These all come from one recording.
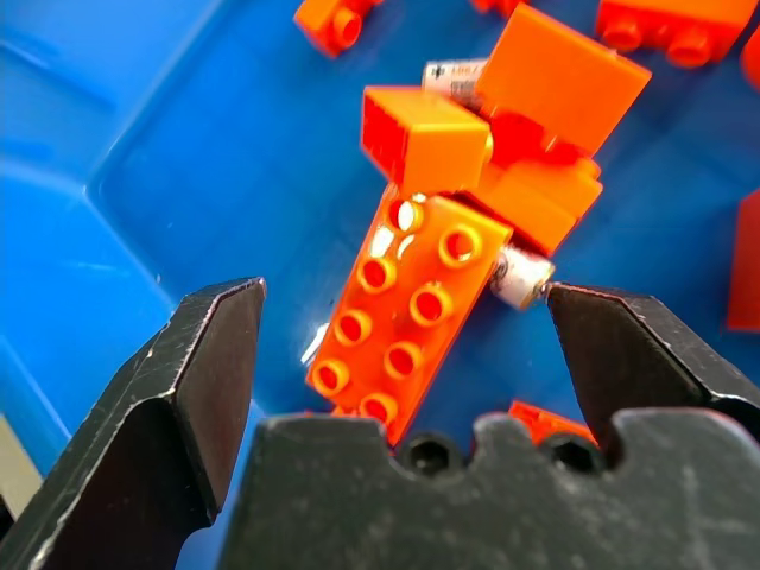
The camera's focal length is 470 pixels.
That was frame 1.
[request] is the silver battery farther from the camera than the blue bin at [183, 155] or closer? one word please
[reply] closer
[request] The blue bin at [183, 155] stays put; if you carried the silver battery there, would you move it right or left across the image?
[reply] left
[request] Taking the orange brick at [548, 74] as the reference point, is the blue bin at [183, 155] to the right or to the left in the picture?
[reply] left
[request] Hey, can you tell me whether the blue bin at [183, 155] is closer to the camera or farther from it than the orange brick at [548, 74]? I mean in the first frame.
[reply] farther
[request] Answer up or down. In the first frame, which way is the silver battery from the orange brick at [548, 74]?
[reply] down
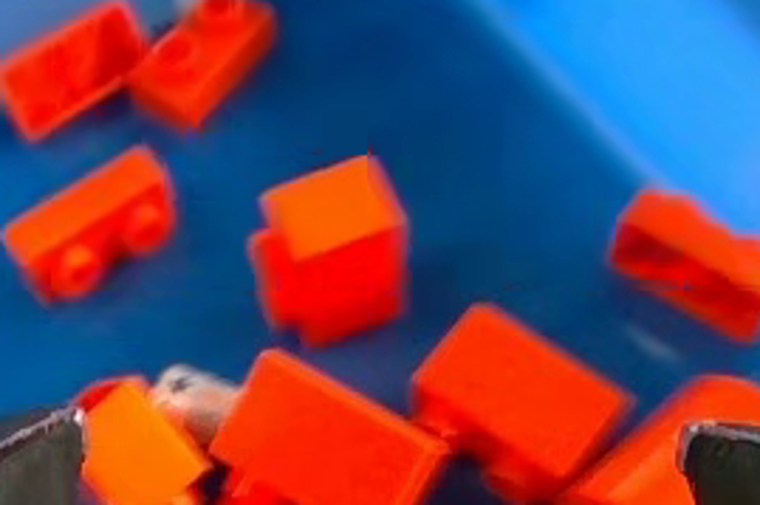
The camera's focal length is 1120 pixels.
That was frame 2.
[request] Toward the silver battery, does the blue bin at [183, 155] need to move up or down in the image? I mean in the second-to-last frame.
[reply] down
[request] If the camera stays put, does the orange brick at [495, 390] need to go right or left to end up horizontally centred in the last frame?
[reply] left
